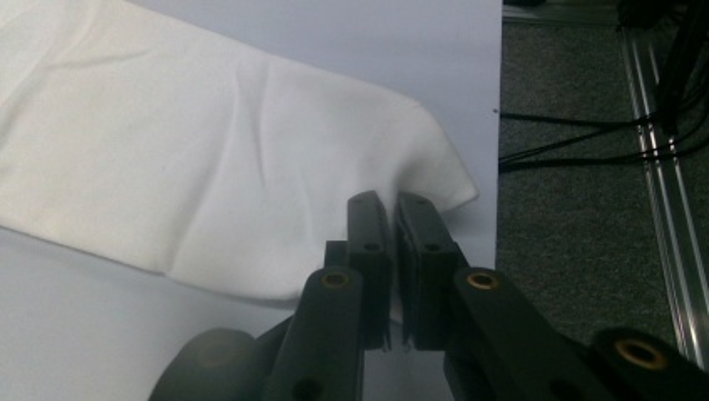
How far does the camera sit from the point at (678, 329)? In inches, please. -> 29.4 inches
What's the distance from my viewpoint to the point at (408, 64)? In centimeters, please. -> 14.4 centimeters
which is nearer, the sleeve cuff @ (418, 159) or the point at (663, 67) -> the sleeve cuff @ (418, 159)
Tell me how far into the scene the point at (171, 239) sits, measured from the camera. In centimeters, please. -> 11.8 centimeters
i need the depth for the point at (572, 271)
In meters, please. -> 0.800 meters
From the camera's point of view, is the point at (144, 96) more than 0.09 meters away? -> yes
